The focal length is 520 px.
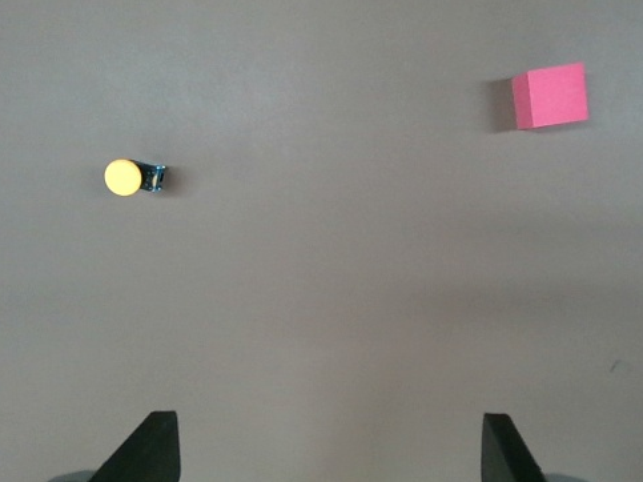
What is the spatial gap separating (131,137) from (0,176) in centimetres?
17.1

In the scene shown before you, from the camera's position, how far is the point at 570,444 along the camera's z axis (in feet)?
2.16

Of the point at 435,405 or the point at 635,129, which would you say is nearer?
the point at 635,129

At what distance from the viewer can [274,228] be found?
0.64 meters

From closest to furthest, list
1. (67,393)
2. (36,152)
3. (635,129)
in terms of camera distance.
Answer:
(635,129) → (36,152) → (67,393)

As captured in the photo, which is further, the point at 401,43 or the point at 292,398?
the point at 292,398

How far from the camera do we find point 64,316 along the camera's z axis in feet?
2.25

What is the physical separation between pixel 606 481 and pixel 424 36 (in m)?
0.63

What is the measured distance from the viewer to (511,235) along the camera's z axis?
2.017ft

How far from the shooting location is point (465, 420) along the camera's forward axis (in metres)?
0.66

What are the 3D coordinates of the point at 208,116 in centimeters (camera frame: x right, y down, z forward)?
(-13.2, -14.7, 62.1)

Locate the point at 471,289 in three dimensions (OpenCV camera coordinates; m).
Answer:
(0.188, 0.061, 0.631)

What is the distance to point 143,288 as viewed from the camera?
26.32 inches

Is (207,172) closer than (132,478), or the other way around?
(132,478)

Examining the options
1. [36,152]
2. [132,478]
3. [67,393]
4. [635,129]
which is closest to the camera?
[132,478]

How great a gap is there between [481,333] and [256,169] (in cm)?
34.6

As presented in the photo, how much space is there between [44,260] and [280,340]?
0.31m

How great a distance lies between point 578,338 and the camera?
63.1 cm

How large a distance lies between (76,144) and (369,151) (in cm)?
35.1

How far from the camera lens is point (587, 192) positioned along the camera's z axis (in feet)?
1.96

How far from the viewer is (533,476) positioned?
112 mm

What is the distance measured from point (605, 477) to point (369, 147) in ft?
1.79

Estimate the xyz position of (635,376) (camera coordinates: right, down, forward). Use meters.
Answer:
(0.408, 0.176, 0.633)
